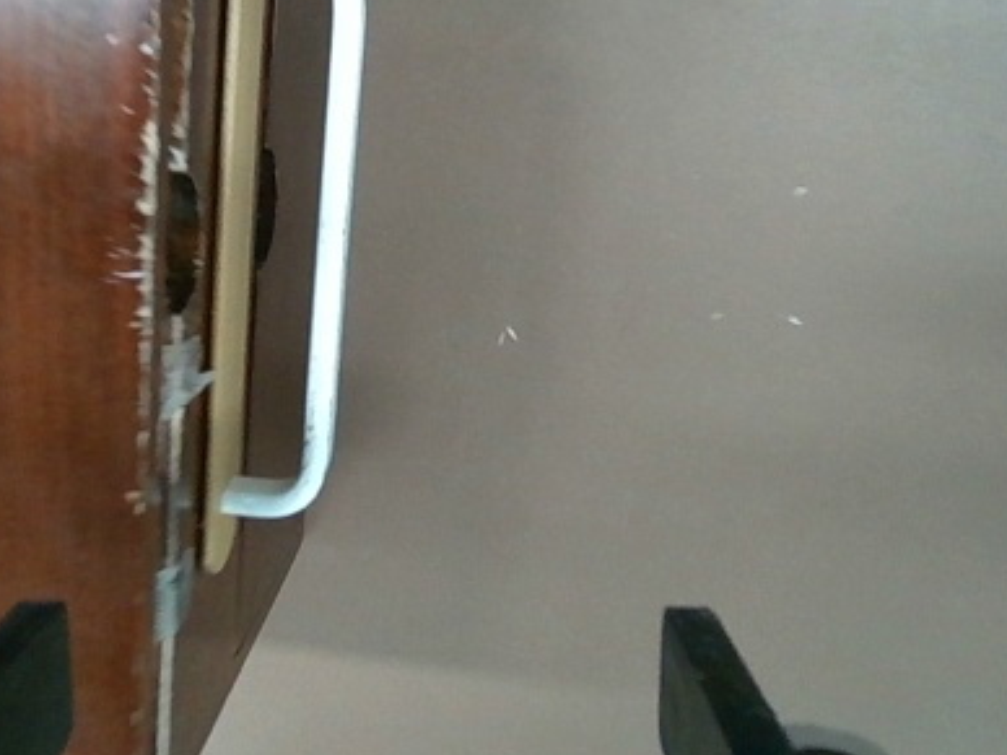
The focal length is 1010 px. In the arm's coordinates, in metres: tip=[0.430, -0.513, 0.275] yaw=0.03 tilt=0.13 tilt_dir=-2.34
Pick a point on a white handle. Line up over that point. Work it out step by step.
White handle: pixel (250, 496)
Going straight down, the gripper lands at: (465, 307)
Offset right in the picture: about -0.055 m
Offset up in the picture: about -0.024 m
Picture right, in the arm's axes = (cos(yaw), sin(yaw)) = (cos(0.03), sin(0.03)) = (1.000, 0.030)
Picture up, in the arm's axes = (-sin(yaw), cos(yaw)) = (-0.030, 1.000)
Move = offset right * picture right + offset up * picture up = -0.055 * (1.000, 0.030) + (-0.024) * (-0.030, 1.000) = (-0.054, -0.026) m
Target = tip + move = (0.430, -0.513) + (-0.054, -0.026) = (0.376, -0.539) m
Length of the move = sqrt((-0.054)^2 + (-0.026)^2) = 0.060 m
Lined up to begin with (within 0.02 m)? 0.060 >= 0.02, so no
